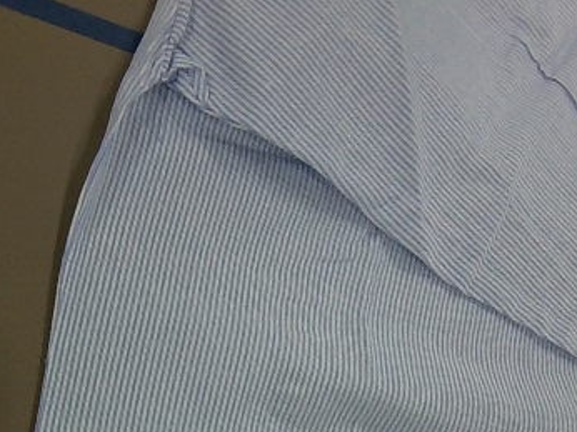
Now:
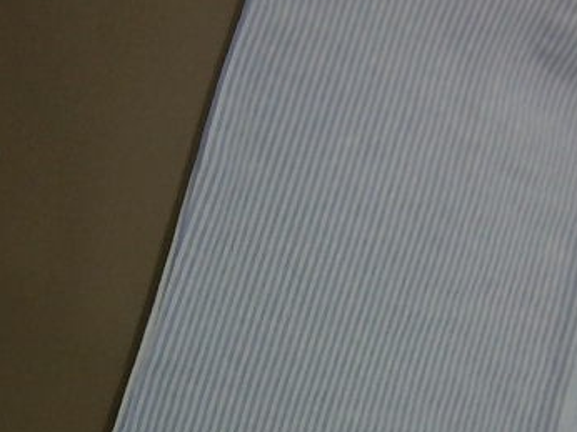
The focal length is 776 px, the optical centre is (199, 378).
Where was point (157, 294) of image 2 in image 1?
out of view
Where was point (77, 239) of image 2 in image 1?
out of view
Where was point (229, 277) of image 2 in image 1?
out of view
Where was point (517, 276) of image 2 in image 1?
out of view
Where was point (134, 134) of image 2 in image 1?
out of view
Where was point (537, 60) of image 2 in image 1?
[276, 420]
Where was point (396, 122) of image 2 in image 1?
out of view
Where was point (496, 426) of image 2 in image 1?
out of view
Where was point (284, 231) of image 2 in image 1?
out of view
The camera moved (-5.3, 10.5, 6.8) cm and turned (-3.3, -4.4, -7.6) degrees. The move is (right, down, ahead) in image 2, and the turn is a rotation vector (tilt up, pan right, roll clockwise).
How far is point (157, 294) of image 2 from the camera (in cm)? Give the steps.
Match in image 1: out of view, so can't triangulate
Depth by eye ≈ 21.4 cm
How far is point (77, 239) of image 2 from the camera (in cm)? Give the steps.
Match in image 1: out of view, so can't triangulate
Depth by eye ≈ 21.0 cm
